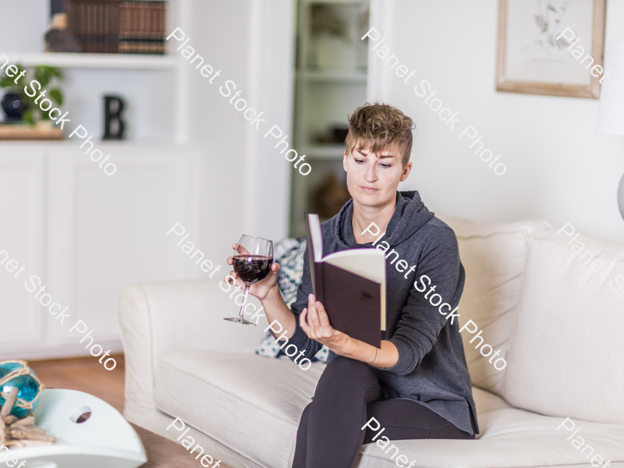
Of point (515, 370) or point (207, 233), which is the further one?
point (207, 233)

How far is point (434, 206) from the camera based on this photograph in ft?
10.1

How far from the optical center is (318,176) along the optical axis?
14.8ft

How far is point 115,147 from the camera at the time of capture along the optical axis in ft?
12.1

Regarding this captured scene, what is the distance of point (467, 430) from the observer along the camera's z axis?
5.63 ft

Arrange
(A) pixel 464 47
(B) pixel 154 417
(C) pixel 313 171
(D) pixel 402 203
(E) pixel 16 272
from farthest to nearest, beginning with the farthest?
(C) pixel 313 171
(E) pixel 16 272
(A) pixel 464 47
(B) pixel 154 417
(D) pixel 402 203

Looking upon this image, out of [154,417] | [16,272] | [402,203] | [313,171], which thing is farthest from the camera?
[313,171]

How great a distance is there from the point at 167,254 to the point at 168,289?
140 cm

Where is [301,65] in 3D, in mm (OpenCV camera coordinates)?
(-57, -907, 4251)

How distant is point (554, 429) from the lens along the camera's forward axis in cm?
179

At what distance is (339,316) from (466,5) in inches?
71.5

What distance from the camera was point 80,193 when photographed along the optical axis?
3624 mm

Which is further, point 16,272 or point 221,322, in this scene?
point 16,272

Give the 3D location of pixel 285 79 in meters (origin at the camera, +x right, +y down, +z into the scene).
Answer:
(-0.13, -0.76, 3.88)

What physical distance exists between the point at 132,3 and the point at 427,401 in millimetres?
2833

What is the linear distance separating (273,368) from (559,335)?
2.65 ft

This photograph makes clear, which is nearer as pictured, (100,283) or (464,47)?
(464,47)

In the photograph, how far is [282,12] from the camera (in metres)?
3.82

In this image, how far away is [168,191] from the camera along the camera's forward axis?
152 inches

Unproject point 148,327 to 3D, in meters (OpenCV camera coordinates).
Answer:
(-0.50, 0.29, 2.41)

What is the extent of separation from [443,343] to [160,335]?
100 centimetres

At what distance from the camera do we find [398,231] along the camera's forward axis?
1729 millimetres

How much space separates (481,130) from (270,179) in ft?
4.38
